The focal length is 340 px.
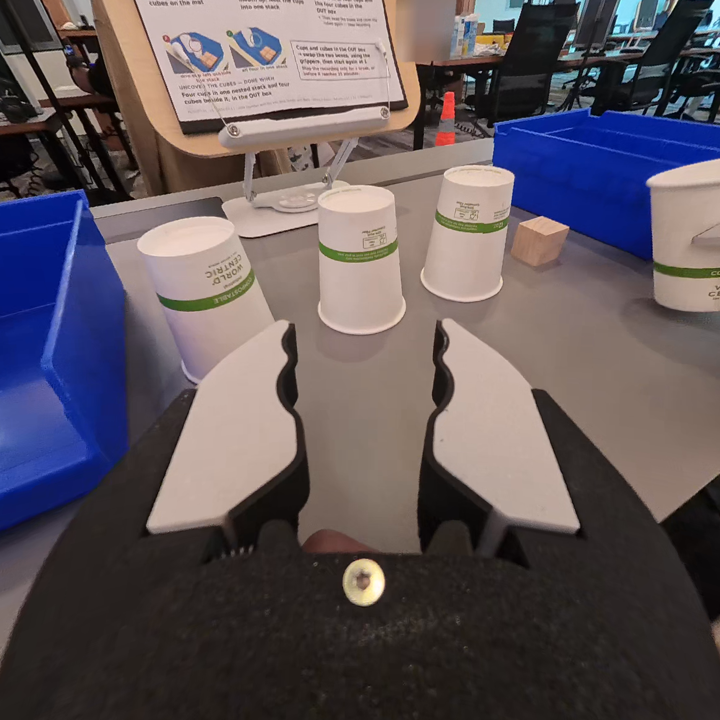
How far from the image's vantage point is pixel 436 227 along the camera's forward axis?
1.057 ft

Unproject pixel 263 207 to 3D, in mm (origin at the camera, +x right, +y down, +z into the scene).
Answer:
(-155, -248, 541)

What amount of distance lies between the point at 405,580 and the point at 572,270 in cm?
42.5

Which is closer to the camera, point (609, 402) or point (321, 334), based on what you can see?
point (609, 402)

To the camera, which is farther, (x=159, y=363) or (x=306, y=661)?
(x=159, y=363)

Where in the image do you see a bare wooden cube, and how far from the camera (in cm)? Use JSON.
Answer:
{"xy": [538, 240], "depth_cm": 36.7}

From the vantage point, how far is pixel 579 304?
330mm

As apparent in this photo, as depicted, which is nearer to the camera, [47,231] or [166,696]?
[166,696]

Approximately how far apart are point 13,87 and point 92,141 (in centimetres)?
41.3

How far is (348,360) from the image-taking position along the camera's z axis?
0.293 m

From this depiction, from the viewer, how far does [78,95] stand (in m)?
1.674

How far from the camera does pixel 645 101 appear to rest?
2.735 m

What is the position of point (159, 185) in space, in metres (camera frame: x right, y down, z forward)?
(-0.853, -0.752, 1.438)

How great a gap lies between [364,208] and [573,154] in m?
0.325

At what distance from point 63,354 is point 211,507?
6.49 inches

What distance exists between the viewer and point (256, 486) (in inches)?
2.67

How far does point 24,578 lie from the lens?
189mm

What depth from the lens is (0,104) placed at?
159.5cm

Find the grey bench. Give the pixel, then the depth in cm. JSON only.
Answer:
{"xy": [576, 380], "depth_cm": 26.2}
